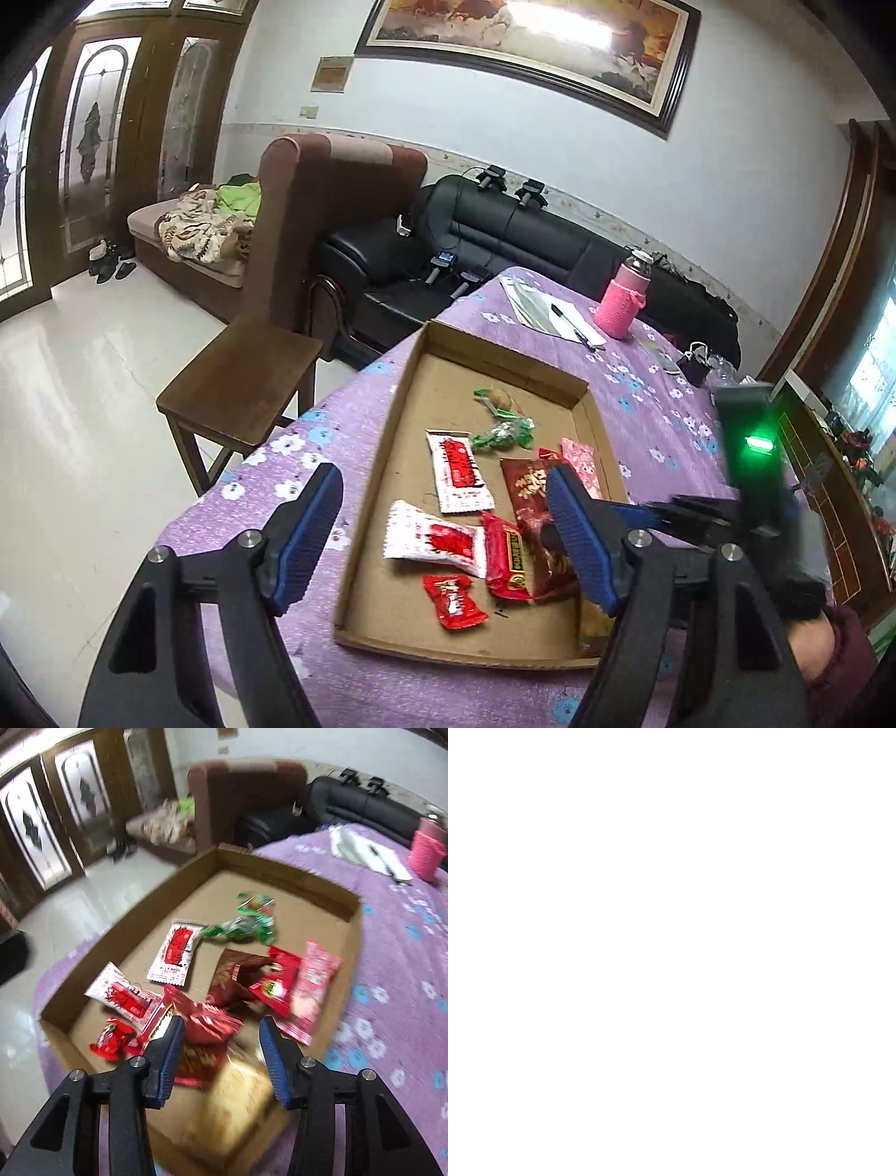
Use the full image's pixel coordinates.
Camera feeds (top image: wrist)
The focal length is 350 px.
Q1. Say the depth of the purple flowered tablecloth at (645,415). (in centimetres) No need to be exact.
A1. Approx. 44 cm

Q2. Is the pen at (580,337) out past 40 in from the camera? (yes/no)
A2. No

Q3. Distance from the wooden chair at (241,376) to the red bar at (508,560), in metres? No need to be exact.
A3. Approx. 0.65 m

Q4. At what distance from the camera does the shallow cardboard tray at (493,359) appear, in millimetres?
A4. Approx. 366 mm

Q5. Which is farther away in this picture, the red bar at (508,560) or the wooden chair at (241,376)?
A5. The wooden chair

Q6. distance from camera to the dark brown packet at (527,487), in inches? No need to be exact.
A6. Approx. 10 in

